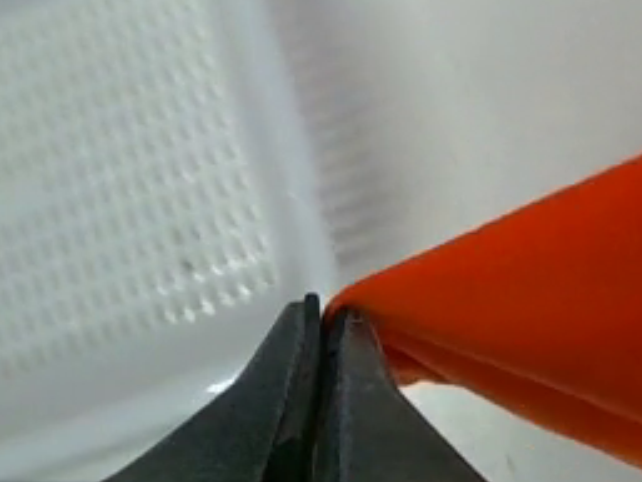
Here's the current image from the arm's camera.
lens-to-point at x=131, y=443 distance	18.9 inches
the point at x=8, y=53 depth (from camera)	20.0 inches
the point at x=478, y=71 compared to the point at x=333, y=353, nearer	the point at x=333, y=353
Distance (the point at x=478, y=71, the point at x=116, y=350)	8.7 inches
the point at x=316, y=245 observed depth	14.3 inches
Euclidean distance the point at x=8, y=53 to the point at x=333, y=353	17.1 inches
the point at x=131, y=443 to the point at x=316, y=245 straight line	6.9 inches
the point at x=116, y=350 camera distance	19.1 inches
